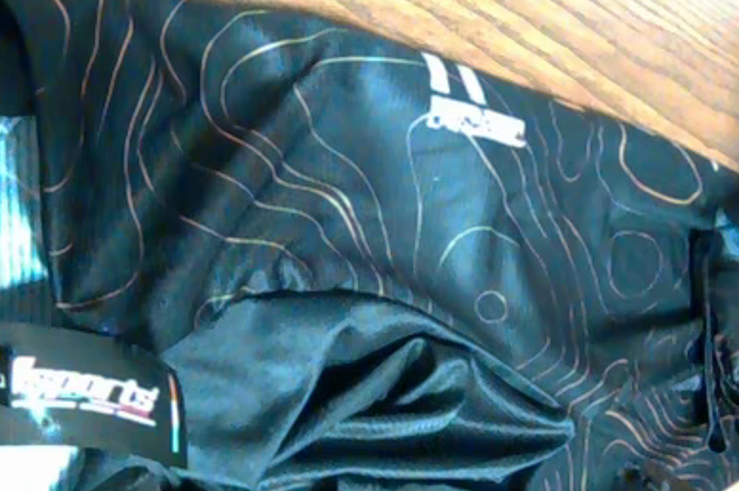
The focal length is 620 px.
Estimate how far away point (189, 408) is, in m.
0.147
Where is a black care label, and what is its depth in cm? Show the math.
Pixel: (63, 389)
Edges: (71, 444), (83, 333)
Apparent size = sqrt((83 - 71)^2 + (444 - 333)^2) = 112 px
Physical size ≈ 2.5 cm
Distance from the camera = focal length * physical size / apparent size = 620 * 2.5 / 112 = 13.8 cm
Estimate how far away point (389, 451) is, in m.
0.203
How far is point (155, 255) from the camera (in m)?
0.144
